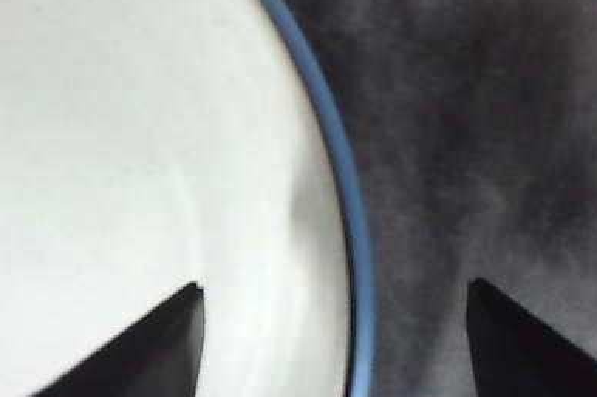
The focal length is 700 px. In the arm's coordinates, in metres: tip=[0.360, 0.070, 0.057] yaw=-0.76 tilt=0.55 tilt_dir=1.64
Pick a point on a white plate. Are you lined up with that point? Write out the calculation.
White plate: at (75, 130)
Spot straight below the gripper: (341, 302)
Gap right in the picture ≈ -0.073 m
Gap up in the picture ≈ 0.030 m
Picture right, in the arm's axes = (cos(yaw), sin(yaw)) = (cos(-0.76), sin(-0.76)) = (0.725, -0.689)
Picture up, in the arm's axes = (-sin(yaw), cos(yaw)) = (0.689, 0.725)
Move = gap right × picture right + gap up × picture up = -0.073 × (0.725, -0.689) + 0.030 × (0.689, 0.725) = (-0.032, 0.072) m
Target = tip + move = (0.360, 0.070) + (-0.032, 0.072) = (0.328, 0.142) m
Distance to move = √((-0.032)² + 0.072²) = 0.079 m
Lined up (within 0.02 m)? 0.079 ≥ 0.02, so no
